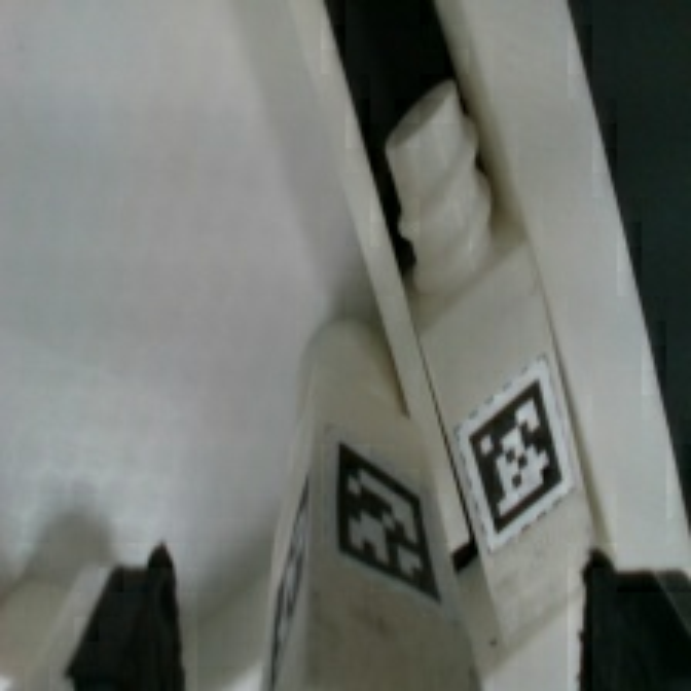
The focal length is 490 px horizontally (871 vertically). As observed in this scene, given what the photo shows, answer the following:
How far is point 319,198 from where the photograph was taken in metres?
0.149

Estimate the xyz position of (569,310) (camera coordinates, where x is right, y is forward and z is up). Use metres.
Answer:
(0.058, 0.129, 0.004)

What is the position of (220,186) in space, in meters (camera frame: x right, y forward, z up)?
(-0.039, 0.146, 0.026)

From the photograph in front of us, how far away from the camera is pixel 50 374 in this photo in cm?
15.5

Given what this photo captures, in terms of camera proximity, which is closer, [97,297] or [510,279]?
[510,279]

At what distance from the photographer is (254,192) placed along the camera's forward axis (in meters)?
0.147

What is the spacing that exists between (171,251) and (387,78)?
72 mm

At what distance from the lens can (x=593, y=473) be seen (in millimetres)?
140

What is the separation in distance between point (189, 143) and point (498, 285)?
9.1 cm

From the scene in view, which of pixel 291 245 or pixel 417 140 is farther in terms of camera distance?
pixel 291 245

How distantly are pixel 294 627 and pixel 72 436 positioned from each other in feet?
0.371

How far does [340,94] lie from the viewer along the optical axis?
0.116 meters

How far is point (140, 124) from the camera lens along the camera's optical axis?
0.141m

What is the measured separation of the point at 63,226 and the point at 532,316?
0.136 meters

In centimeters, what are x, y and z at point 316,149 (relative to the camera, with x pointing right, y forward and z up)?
(-1.0, 14.5, 3.2)

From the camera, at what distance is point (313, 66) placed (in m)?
0.115

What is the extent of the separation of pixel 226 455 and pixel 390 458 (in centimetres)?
7.1

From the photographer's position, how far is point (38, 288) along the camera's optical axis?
0.489 feet

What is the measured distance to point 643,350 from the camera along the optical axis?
13.2cm

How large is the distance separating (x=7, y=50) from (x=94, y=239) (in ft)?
0.117

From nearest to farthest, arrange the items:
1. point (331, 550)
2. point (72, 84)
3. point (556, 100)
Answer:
point (331, 550) → point (556, 100) → point (72, 84)

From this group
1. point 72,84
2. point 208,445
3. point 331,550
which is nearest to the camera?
point 331,550

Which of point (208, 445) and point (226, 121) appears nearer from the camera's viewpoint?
point (226, 121)
